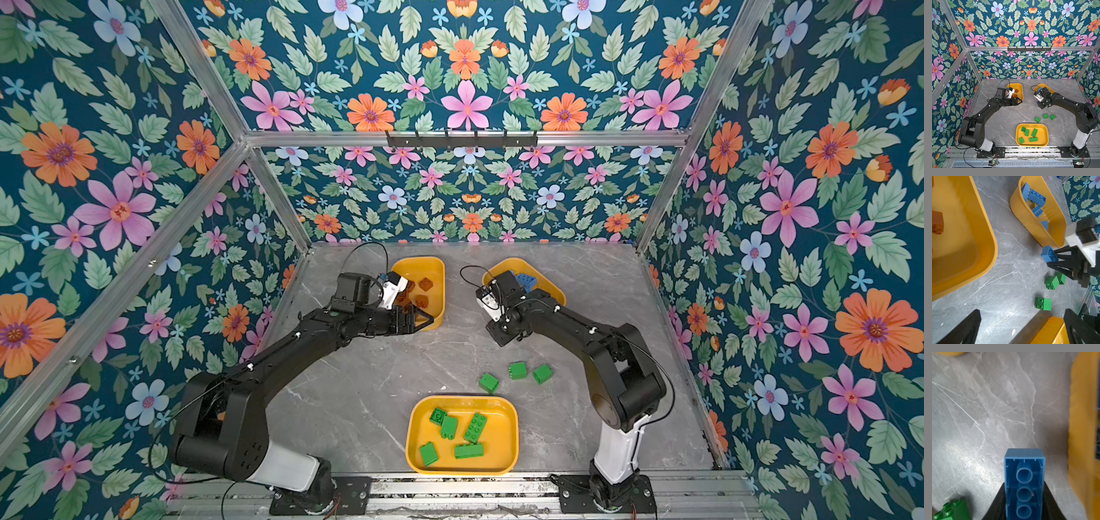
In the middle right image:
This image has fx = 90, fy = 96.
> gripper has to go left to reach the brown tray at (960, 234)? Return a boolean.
true
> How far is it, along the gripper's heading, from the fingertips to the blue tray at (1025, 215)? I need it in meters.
0.232 meters
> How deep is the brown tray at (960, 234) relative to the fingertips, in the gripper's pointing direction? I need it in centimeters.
13.0 centimeters
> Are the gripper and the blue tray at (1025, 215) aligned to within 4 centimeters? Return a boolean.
false
